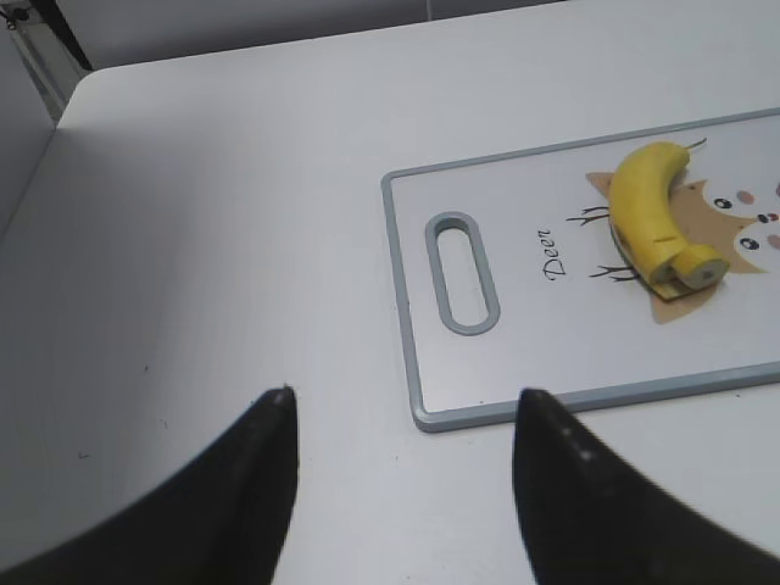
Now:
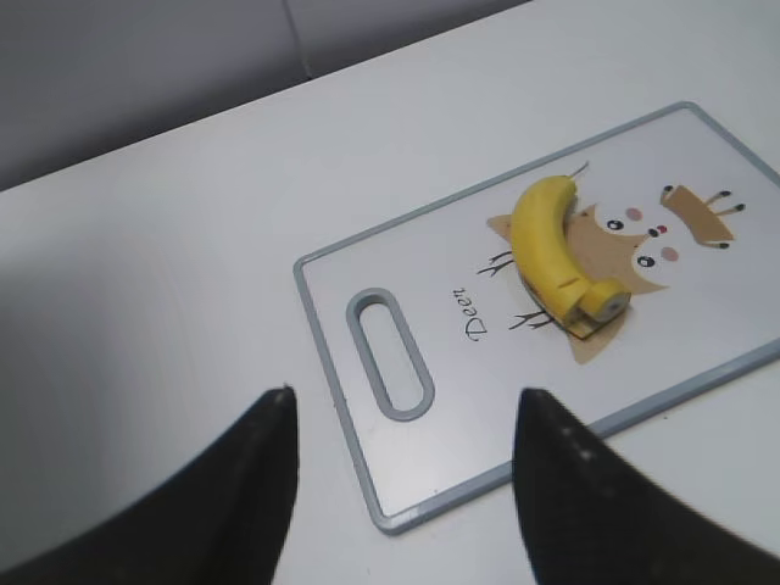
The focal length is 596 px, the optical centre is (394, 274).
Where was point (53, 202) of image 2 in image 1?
[168, 79]
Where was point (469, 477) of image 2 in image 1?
hidden
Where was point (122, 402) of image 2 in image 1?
[193, 260]
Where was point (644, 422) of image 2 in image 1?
[713, 393]
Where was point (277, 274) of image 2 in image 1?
[364, 182]
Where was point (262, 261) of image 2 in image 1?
[353, 168]
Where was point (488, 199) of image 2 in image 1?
[592, 156]
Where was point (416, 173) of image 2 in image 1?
[522, 120]
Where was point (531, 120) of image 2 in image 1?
[653, 95]
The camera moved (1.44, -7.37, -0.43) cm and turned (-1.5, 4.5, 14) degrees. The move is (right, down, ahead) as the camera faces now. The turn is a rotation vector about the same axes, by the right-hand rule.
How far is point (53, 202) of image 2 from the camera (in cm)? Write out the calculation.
In image 1: (168, 79)
Lens distortion: small
Without the rotation = (168, 79) rotated by (1.5, -4.5, -14) degrees = (66, 123)
Shift in y = 123 - 202 = -79 px
Pixels from centre = 123 - 274 = -151 px
Depth = (focal length · move down - pixels from centre · move ahead) / shift = (596 · (-7.37) - (-151) · (-0.43)) / (-79) = (-4392.52 - 64.93) / (-79) = -4457.45 / (-79) = 56.4 cm
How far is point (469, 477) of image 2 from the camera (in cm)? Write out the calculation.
In image 1: hidden, so can't triangulate
Depth ≈ 36.0 cm
